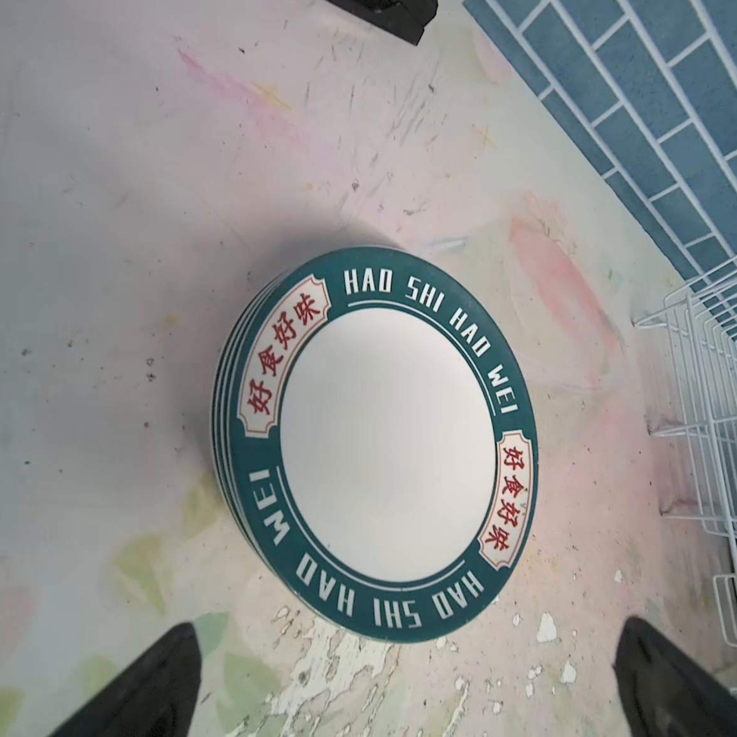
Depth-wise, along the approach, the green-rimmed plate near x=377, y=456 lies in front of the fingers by 13 centimetres.
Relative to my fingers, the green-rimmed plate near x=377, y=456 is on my left.
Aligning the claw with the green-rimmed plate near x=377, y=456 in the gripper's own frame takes 1 centimetre to the left and 5 centimetres down.
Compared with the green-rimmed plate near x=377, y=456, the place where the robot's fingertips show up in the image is lower.
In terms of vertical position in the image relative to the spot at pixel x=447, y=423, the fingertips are further down.
